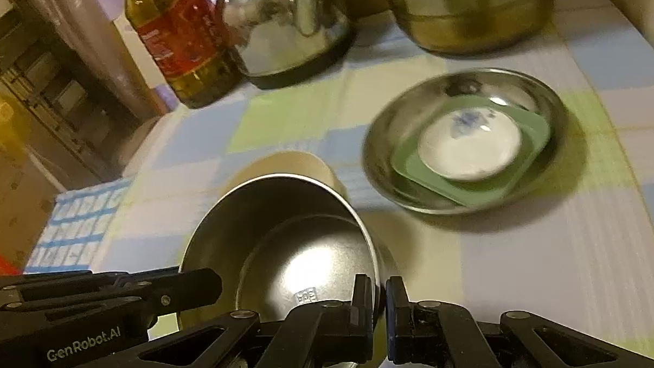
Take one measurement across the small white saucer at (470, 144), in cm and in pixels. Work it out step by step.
True span ≈ 10.6 cm
Edges: (421, 159), (519, 130)
Span in the image = √((519 − 421)² + (159 − 130)²) = 102 px
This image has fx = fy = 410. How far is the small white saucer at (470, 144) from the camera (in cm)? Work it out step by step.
Distance = focal length × true span / span in the image = 410 × 10.6 / 102 = 42.6 cm
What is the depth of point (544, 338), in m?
0.081
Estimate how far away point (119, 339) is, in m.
0.120
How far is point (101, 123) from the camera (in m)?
2.085
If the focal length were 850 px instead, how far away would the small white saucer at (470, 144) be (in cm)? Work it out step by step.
Distance = focal length × true span / span in the image = 850 × 10.6 / 102 = 88.3 cm
